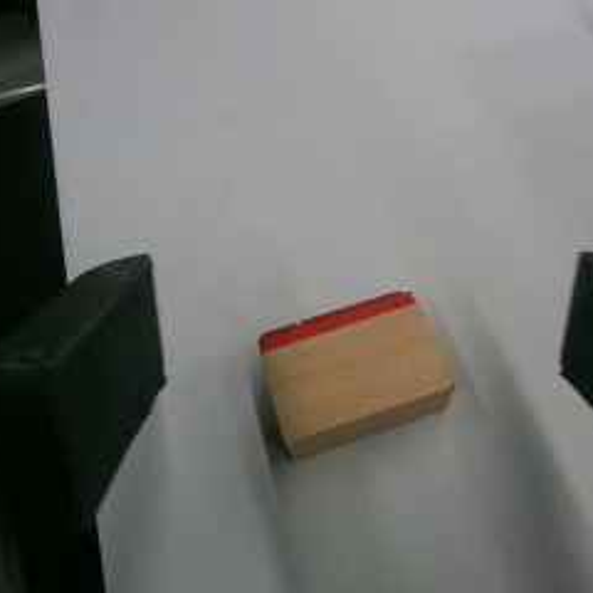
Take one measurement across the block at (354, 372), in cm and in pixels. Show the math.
Actual size ~ 3.5 cm
Edge pixels: (271, 399), (438, 346)
Size in the image = sqrt((438 - 271)**2 + (399 - 346)**2) = 175 px
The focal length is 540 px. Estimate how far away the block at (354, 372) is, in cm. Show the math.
Depth = focal length * actual size / size in the image = 540 * 3.5 / 175 = 10.8 cm
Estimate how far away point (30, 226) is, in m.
0.225
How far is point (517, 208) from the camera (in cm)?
14.3
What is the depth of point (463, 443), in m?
0.115
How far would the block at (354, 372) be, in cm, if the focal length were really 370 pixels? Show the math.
Depth = focal length * actual size / size in the image = 370 * 3.5 / 175 = 7.4 cm
